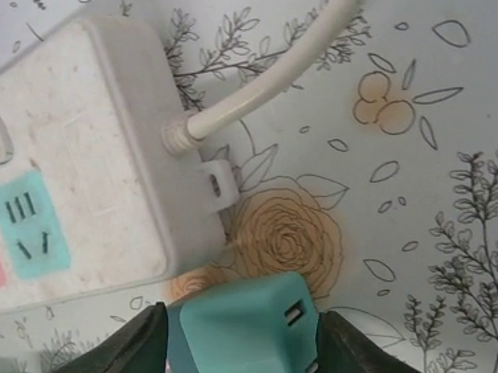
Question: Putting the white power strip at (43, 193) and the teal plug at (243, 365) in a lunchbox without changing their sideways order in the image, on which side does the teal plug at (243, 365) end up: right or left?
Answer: right

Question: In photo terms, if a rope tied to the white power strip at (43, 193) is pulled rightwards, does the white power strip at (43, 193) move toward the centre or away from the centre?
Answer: toward the centre

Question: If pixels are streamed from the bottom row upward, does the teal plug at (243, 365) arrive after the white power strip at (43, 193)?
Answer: no

